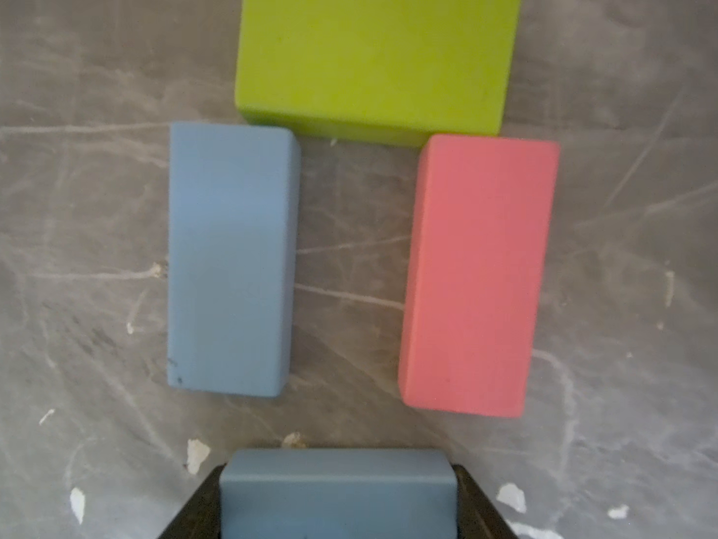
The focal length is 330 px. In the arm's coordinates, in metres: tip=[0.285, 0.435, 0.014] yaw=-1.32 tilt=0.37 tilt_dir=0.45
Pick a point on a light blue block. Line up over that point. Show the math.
Light blue block: at (336, 518)
Where the gripper would land: (334, 485)
Error right in the picture: about 0.002 m
Error up in the picture: about 0.003 m
Picture right, in the arm's axes = (cos(yaw), sin(yaw)) = (cos(-1.32), sin(-1.32)) = (0.248, -0.969)
Picture up, in the arm's axes = (-sin(yaw), cos(yaw)) = (0.969, 0.248)
Move = error right * picture right + error up * picture up = 0.002 * (0.248, -0.969) + 0.003 * (0.969, 0.248) = (0.003, -0.001) m
Goal = tip + move = (0.285, 0.435) + (0.003, -0.001) = (0.288, 0.434) m
Length of the move = sqrt(0.003^2 + (-0.001)^2) = 0.003 m
Lined up before moving (within 0.02 m)? 0.003 < 0.02, so yes
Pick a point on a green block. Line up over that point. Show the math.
Green block: at (376, 67)
Where the gripper would land: (334, 485)
Error right in the picture: about 0.010 m
Error up in the picture: about 0.098 m
Picture right, in the arm's axes = (cos(yaw), sin(yaw)) = (cos(-1.32), sin(-1.32)) = (0.248, -0.969)
Picture up, in the arm's axes = (-sin(yaw), cos(yaw)) = (0.969, 0.248)
Move = error right * picture right + error up * picture up = 0.010 * (0.248, -0.969) + 0.098 * (0.969, 0.248) = (0.097, 0.015) m
Goal = tip + move = (0.285, 0.435) + (0.097, 0.015) = (0.382, 0.450) m
Length of the move = sqrt(0.097^2 + 0.015^2) = 0.098 m
Lined up before moving (within 0.02 m)? 0.098 >= 0.02, so no
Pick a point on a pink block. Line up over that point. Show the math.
Pink block: at (480, 276)
Where the gripper would land: (334, 485)
Error right in the picture: about 0.034 m
Error up in the picture: about 0.056 m
Picture right, in the arm's axes = (cos(yaw), sin(yaw)) = (cos(-1.32), sin(-1.32)) = (0.248, -0.969)
Picture up, in the arm's axes = (-sin(yaw), cos(yaw)) = (0.969, 0.248)
Move = error right * picture right + error up * picture up = 0.034 * (0.248, -0.969) + 0.056 * (0.969, 0.248) = (0.063, -0.019) m
Goal = tip + move = (0.285, 0.435) + (0.063, -0.019) = (0.348, 0.416) m
Length of the move = sqrt(0.063^2 + (-0.019)^2) = 0.066 m
Lined up before moving (within 0.02 m)? 0.066 >= 0.02, so no
